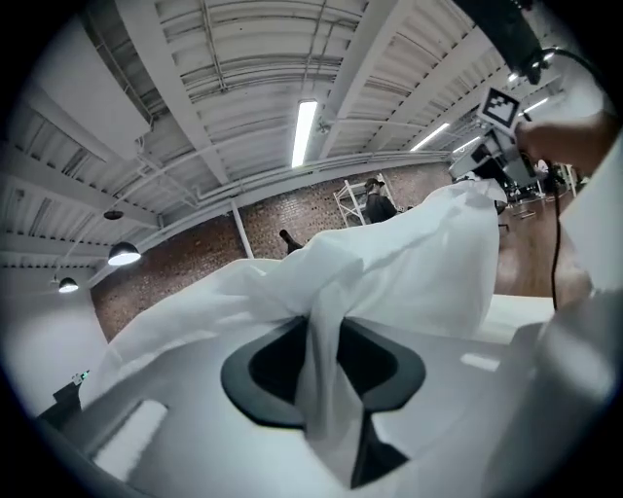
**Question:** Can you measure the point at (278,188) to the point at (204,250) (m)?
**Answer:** It comes to 2.001 meters.

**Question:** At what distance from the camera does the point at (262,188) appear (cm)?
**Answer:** Roughly 289.0 centimeters.

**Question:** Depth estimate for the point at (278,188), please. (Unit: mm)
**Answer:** It's roughly 2966 millimeters from the lens.

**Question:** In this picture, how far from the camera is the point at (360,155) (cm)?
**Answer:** Looks like 292.7 centimeters.

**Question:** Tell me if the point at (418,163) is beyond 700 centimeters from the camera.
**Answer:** No

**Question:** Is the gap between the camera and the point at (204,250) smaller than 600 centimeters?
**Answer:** Yes

